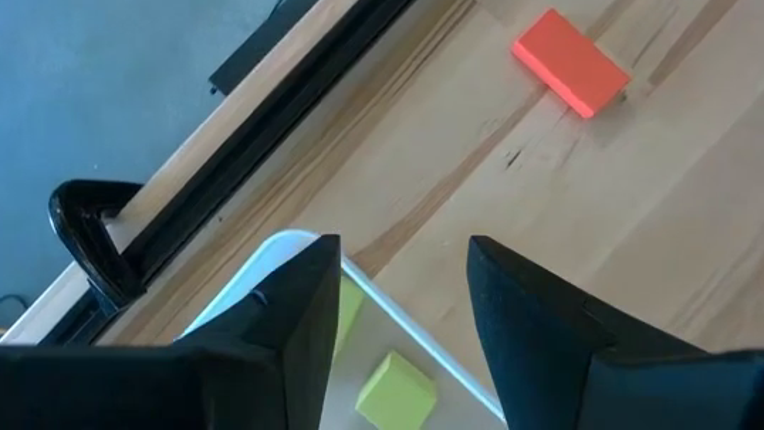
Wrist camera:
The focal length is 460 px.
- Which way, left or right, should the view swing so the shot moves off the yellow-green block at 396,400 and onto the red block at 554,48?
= right
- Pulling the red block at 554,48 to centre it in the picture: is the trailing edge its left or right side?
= right
